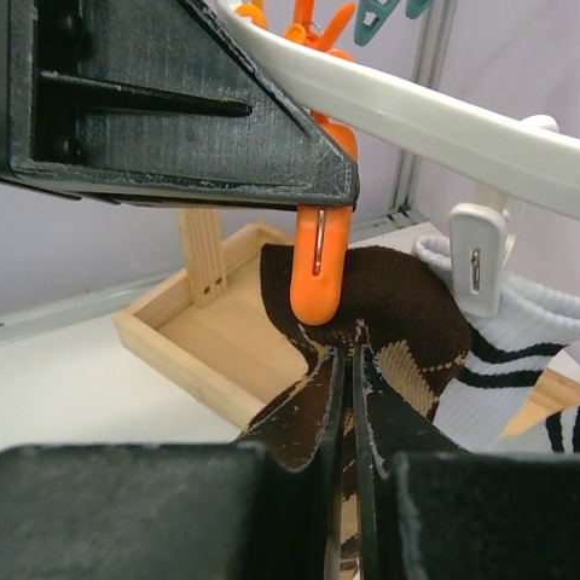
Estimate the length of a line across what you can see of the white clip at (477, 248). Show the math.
True size ≈ 1.6 cm
Edges: (450, 241), (508, 257)
Size in the image = √((508 − 450)² + (257 − 241)²) = 60 px
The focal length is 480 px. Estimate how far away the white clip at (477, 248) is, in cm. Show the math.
Depth = focal length × true size ÷ size in the image = 480 × 1.6 ÷ 60 = 12.8 cm
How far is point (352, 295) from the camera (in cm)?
14.5
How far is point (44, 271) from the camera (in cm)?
59.5
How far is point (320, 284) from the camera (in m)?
0.139
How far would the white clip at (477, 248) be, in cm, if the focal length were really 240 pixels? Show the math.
Depth = focal length × true size ÷ size in the image = 240 × 1.6 ÷ 60 = 6.4 cm
